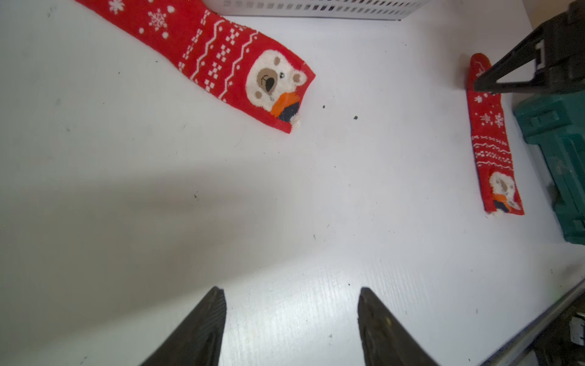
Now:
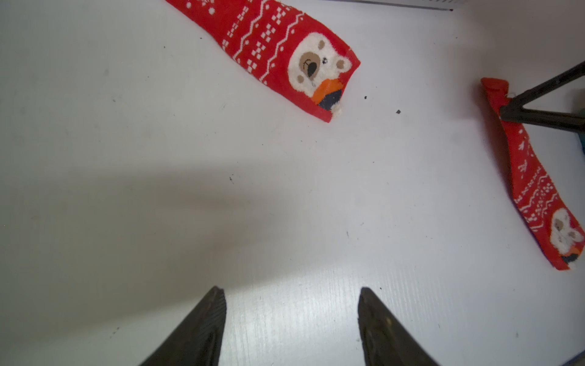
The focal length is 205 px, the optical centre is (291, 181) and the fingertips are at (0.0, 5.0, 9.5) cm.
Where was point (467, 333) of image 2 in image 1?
[433, 316]
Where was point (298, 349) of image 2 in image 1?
[272, 353]
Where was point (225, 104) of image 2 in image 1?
[185, 124]
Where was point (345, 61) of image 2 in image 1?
[301, 75]
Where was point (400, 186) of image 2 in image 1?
[362, 186]
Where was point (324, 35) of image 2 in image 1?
[278, 52]
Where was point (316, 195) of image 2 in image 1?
[282, 202]
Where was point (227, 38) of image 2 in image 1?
[183, 60]
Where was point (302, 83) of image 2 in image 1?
[260, 98]
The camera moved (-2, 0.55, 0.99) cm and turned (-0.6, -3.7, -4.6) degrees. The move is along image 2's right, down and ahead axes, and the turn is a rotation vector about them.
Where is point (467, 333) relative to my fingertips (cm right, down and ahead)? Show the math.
Match in image 1: (433, 316)
Lens distortion: small
With the camera's turn undone = (433, 316) rotated by (0.6, 3.7, 4.6) degrees = (440, 331)
Parallax in x = 440 - 467 = -27 px
Pixels from centre = 440 - 291 = 149 px
Depth = (focal length * move right - pixels from centre * move ahead) / parallax = (205 * (-2) - 149 * 0.99) / (-27) = (-410 - 147.51) / (-27) = -557.51 / (-27) = 20.6 cm
Right of the camera ~ 17.8 cm
Down from the camera ~ 14.4 cm
Offset = (right, down, depth) - fingertips = (17.8, 14.4, 20.6) - (0.0, 5.0, 9.5) = (17.8, 9.4, 11.1) cm
If I closed now, would that point be between the fingertips? no
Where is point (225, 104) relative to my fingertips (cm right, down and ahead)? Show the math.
Match in image 1: (185, 124)
Lens distortion: small
With the camera's turn undone = (185, 124) rotated by (0.6, 3.7, 4.6) degrees = (206, 116)
Parallax in x = 206 - 225 = -19 px
Pixels from centre = 206 - 291 = -85 px
Depth = (focal length * move right - pixels from centre * move ahead) / parallax = (205 * (-2) - (-85) * 0.99) / (-19) = (-410 - (-84.15)) / (-19) = -325.85 / (-19) = 17.2 cm
Right of the camera ~ -5.5 cm
Down from the camera ~ -6.0 cm
Offset = (right, down, depth) - fingertips = (-5.5, -6.0, 17.2) - (0.0, 5.0, 9.5) = (-5.5, -11.0, 7.7) cm
If I closed now, would that point be between the fingertips? no
